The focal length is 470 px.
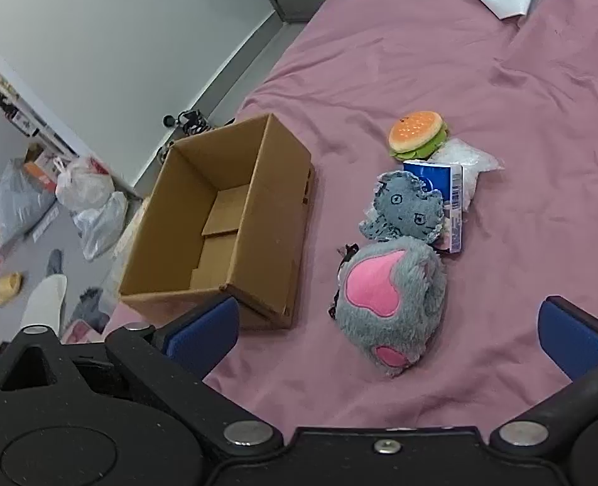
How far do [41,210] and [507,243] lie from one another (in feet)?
7.018

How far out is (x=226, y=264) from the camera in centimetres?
52.5

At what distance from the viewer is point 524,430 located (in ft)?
0.184

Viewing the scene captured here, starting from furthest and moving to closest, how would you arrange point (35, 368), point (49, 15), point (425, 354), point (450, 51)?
point (49, 15)
point (450, 51)
point (425, 354)
point (35, 368)

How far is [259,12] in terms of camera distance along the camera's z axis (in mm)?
1706

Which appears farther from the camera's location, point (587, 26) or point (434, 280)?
point (587, 26)

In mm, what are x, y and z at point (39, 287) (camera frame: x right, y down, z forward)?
(-1047, 204, 1667)

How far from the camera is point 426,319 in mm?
326

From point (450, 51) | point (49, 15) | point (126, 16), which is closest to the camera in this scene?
point (450, 51)

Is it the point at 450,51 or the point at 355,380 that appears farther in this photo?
the point at 450,51

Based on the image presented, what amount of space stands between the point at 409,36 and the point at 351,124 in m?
0.164

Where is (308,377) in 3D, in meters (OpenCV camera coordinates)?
(0.005, 0.118, 0.401)

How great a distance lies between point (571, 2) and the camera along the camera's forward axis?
437 mm

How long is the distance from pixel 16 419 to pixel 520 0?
1.946ft

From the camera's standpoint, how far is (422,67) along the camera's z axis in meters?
0.518

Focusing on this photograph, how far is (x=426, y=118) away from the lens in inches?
17.19

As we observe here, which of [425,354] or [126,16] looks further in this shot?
[126,16]

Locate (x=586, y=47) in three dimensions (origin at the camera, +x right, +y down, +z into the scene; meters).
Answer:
(0.300, -0.204, 0.397)

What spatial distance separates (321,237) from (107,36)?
1.257m

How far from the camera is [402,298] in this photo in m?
0.314

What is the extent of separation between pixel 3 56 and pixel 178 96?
0.664 meters

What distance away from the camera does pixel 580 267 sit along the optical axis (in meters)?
0.303

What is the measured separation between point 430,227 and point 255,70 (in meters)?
1.495
